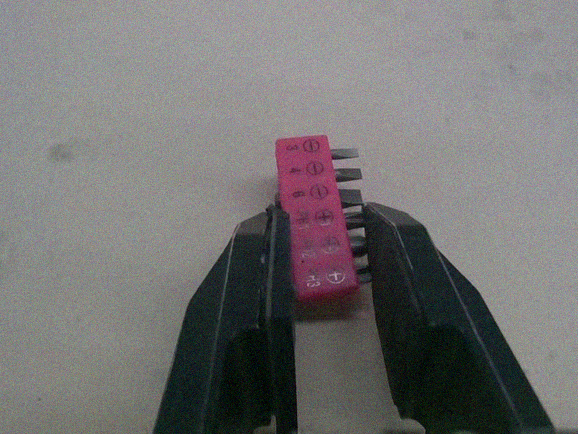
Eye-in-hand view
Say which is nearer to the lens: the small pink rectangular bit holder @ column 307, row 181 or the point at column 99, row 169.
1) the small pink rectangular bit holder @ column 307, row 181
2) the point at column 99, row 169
1) the small pink rectangular bit holder @ column 307, row 181
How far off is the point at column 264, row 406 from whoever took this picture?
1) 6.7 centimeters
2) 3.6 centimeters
1) 6.7 centimeters
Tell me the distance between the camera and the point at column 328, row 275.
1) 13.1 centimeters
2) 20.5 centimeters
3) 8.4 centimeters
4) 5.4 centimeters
3) 8.4 centimeters
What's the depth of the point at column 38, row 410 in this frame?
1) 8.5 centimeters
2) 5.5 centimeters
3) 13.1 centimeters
1) 8.5 centimeters
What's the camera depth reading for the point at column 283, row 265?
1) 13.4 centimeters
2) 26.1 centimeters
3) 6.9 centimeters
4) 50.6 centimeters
3) 6.9 centimeters
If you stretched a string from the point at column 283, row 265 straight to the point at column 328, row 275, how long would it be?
1.9 centimeters.
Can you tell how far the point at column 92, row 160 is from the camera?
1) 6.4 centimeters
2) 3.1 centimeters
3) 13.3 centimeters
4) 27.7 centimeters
3) 13.3 centimeters
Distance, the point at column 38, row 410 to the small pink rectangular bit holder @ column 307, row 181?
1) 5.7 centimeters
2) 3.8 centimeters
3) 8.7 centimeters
3) 8.7 centimeters
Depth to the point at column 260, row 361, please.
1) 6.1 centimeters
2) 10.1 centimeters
1) 6.1 centimeters
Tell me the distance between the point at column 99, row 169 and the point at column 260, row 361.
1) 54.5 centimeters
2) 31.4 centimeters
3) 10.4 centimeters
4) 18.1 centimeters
3) 10.4 centimeters
